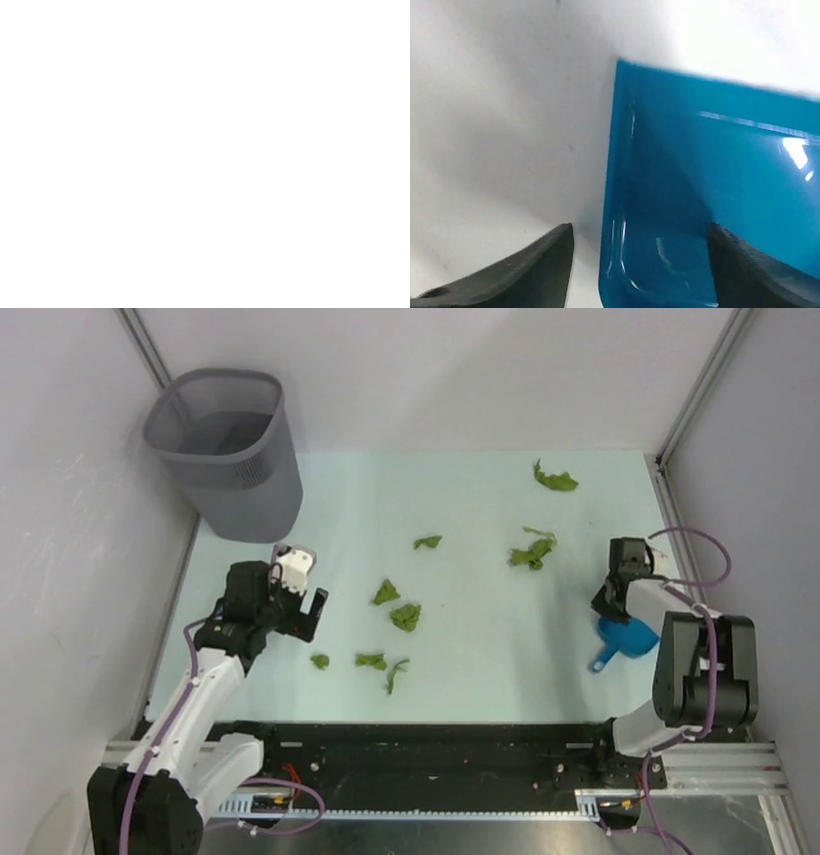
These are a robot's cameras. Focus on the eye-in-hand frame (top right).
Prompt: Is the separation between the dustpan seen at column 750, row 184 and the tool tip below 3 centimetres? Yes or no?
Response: No

